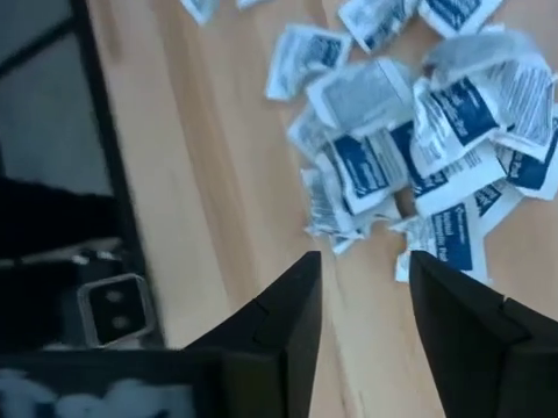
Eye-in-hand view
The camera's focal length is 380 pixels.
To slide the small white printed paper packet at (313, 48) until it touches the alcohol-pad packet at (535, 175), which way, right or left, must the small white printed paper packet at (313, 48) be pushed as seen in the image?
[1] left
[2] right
2
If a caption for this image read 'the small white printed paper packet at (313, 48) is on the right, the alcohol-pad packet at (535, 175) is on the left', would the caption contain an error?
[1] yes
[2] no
1
